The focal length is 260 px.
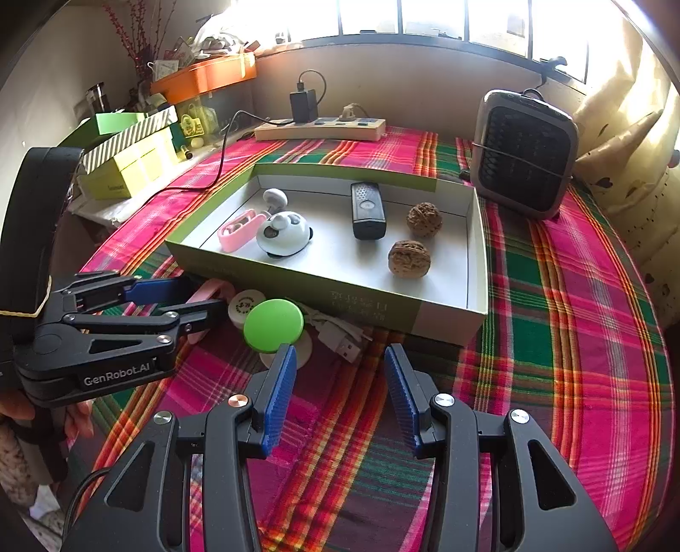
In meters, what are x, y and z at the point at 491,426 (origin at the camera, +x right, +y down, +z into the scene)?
(0.051, 0.047, 0.066)

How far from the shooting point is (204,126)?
47.5 cm

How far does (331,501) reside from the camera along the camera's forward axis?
0.096 metres

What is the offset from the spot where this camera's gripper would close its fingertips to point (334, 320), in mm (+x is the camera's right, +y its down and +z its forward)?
(-3, -16, 20)

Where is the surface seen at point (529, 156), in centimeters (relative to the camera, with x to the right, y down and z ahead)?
(19.3, -12.9, 18.7)

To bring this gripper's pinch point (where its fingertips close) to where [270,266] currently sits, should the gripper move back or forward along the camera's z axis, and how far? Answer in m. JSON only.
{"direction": "forward", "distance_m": 0.022}

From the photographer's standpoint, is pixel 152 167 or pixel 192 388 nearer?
pixel 192 388

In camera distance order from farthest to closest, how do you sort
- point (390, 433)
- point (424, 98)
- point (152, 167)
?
point (424, 98) → point (152, 167) → point (390, 433)

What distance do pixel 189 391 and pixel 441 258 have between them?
206 mm

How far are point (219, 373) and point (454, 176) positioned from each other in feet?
1.105

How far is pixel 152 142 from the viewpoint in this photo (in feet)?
1.204

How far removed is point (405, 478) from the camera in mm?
101

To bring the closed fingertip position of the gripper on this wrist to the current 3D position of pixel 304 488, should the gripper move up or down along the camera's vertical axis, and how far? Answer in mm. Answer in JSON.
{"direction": "down", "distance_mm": 65}

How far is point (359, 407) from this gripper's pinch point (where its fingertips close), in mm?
31

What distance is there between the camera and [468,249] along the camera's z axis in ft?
0.646

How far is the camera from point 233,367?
14.9 cm

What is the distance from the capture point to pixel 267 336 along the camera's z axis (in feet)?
0.422

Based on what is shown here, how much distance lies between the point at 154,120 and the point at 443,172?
0.529 meters

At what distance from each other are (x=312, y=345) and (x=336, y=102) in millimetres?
580

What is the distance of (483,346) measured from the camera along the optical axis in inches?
5.72

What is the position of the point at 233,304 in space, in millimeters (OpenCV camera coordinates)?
(-67, 12, 158)

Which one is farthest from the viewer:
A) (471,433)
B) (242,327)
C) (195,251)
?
(195,251)

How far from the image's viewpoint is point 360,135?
39.2 cm

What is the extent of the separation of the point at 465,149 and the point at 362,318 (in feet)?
1.317

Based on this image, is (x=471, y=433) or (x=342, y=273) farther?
(x=342, y=273)

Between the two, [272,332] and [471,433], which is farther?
[272,332]

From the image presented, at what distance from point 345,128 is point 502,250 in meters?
0.332
